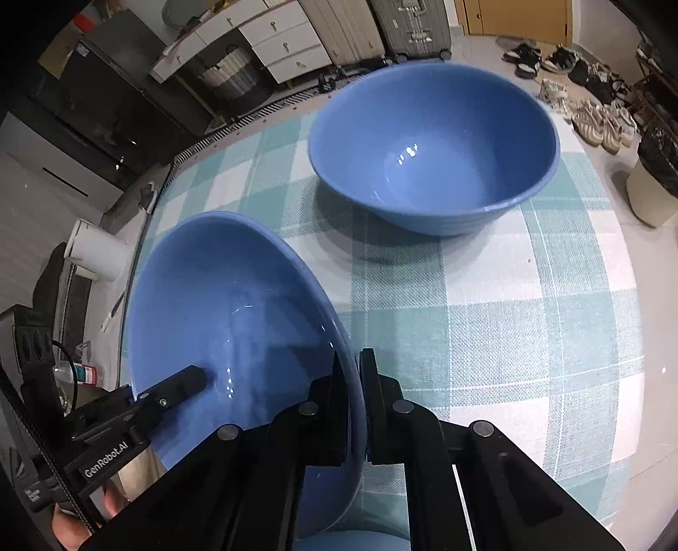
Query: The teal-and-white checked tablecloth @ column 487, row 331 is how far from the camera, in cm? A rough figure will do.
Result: 16 centimeters
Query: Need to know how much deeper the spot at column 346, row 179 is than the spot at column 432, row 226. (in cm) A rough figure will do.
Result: 4 centimeters
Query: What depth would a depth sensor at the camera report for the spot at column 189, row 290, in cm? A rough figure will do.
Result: 15 centimeters
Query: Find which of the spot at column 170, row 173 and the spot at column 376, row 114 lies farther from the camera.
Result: the spot at column 170, row 173
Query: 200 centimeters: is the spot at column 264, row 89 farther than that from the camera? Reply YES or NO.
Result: NO
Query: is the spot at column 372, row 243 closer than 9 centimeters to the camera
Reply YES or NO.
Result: NO
